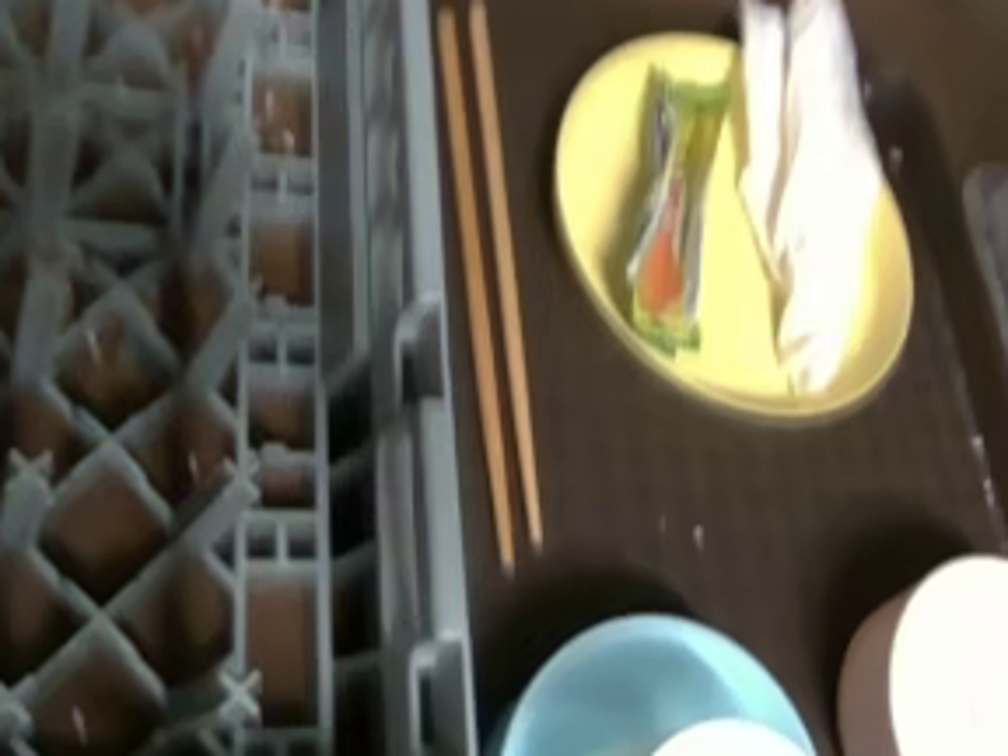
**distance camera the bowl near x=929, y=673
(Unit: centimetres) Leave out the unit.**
44.2

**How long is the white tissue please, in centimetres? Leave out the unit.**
16.6

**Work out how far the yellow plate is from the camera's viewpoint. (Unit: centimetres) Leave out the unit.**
48.6

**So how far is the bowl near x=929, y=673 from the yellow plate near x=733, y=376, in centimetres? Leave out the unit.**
13.7

